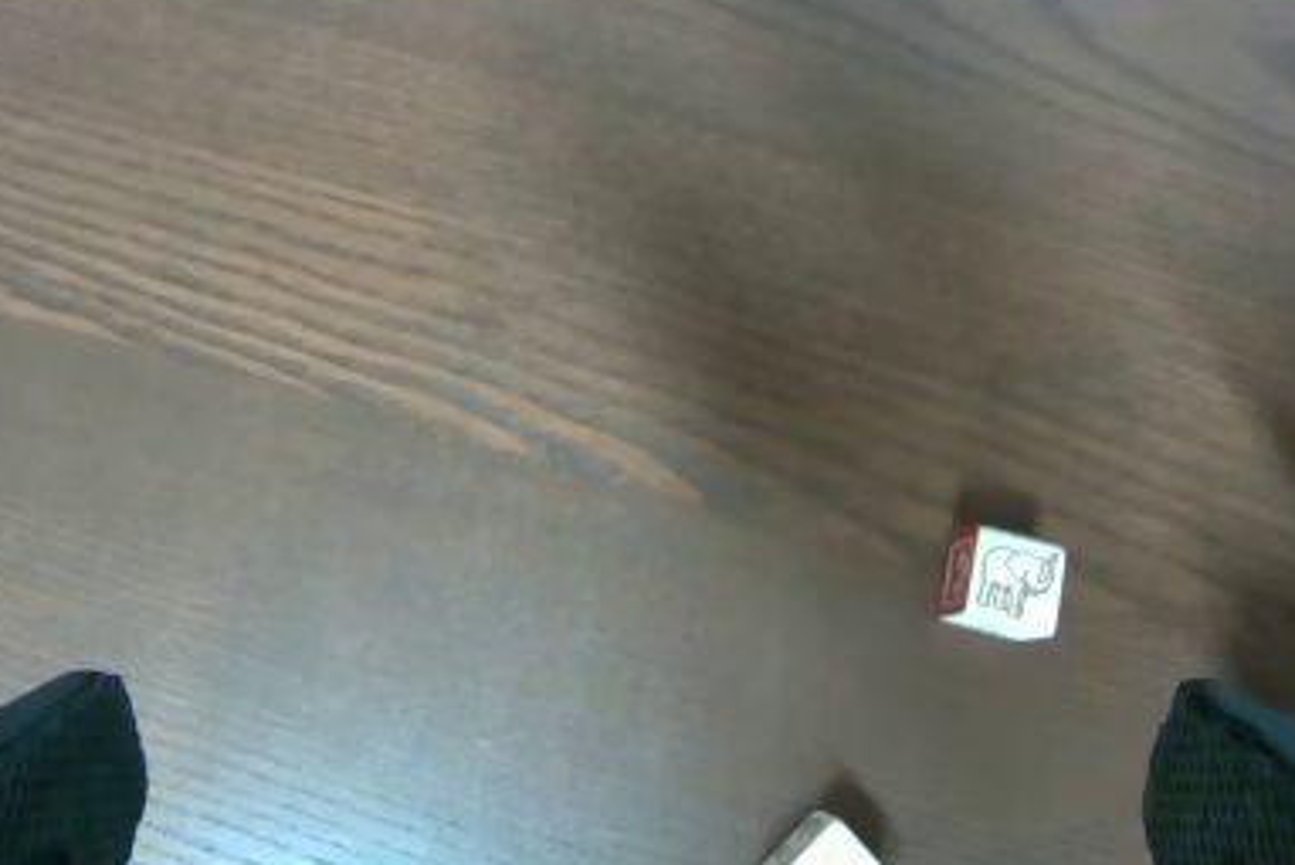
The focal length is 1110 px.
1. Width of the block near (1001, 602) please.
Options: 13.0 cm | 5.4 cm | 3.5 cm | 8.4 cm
3.5 cm
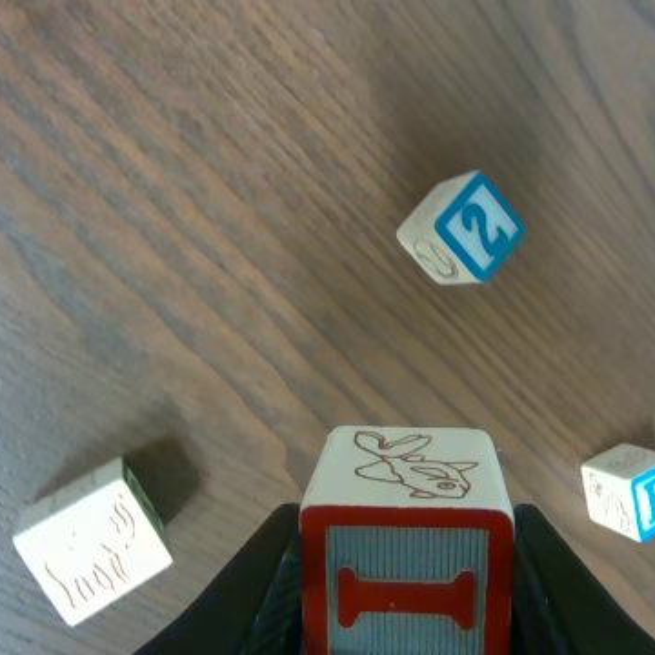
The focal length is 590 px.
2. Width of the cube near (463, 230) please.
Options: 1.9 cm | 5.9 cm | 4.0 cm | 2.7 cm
4.0 cm
